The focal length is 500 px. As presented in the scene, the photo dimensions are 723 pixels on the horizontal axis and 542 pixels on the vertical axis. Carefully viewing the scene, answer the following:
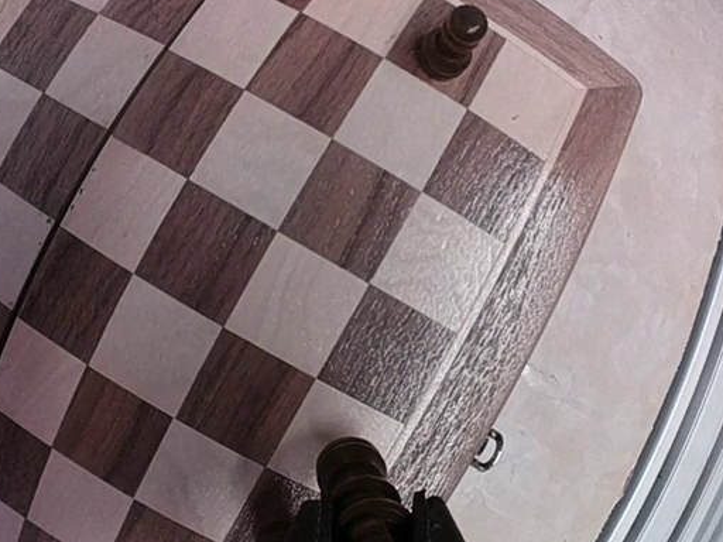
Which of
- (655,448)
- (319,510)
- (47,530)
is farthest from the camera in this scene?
(655,448)

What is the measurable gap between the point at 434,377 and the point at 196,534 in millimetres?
87

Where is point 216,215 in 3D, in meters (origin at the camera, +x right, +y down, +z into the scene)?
(-0.040, -0.015, 0.134)

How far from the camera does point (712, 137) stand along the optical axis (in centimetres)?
18.9

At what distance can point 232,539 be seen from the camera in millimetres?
133

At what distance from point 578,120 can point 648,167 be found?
0.058 m

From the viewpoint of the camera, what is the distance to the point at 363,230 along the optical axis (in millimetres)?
140

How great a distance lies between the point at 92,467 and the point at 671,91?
0.880 feet

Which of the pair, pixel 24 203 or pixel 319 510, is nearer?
pixel 319 510

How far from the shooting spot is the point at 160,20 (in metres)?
0.132

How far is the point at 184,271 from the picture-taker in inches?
5.22

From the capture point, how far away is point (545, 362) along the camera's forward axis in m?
0.173

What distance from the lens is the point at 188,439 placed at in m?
0.132

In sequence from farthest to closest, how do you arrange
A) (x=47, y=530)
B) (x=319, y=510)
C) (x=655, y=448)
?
(x=655, y=448), (x=47, y=530), (x=319, y=510)

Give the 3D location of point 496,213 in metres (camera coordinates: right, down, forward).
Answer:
(0.040, -0.017, 0.146)

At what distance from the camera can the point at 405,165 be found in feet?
0.466

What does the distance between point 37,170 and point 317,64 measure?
9.0cm

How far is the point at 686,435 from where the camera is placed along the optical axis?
0.600 feet

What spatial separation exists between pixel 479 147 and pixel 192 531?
146 mm

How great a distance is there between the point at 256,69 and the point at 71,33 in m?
0.064

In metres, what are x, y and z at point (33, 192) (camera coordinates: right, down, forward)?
(-0.098, -0.023, 0.126)

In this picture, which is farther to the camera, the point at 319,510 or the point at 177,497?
the point at 177,497

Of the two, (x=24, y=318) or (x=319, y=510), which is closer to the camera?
(x=319, y=510)
